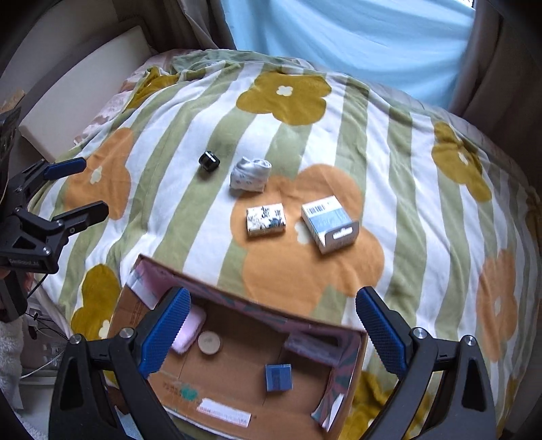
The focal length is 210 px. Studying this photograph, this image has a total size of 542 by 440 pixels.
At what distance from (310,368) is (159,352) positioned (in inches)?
9.58

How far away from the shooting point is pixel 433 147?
14.41 inches

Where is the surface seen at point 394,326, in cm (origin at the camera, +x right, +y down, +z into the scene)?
(5.5, 4.5, 7.2)

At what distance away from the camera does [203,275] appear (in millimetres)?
269

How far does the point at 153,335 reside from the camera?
0.067m

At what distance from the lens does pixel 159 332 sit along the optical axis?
7.2 cm

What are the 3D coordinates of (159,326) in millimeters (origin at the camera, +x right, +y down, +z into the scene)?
(-50, 45, 73)

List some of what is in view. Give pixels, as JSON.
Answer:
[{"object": "small black cube", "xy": [209, 160]}, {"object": "round beige lid", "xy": [209, 343]}, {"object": "small blue box", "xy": [278, 377]}, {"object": "balled grey sock", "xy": [250, 175]}, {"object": "cream wall ledge", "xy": [78, 88]}, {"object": "open cardboard box", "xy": [237, 386]}]

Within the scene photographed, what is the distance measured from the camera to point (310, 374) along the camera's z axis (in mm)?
230

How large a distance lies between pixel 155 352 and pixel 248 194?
29.1 cm

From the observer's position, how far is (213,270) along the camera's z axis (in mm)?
273

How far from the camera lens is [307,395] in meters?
0.216

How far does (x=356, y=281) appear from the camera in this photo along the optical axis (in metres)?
0.278

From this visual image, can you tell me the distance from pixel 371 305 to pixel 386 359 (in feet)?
0.102
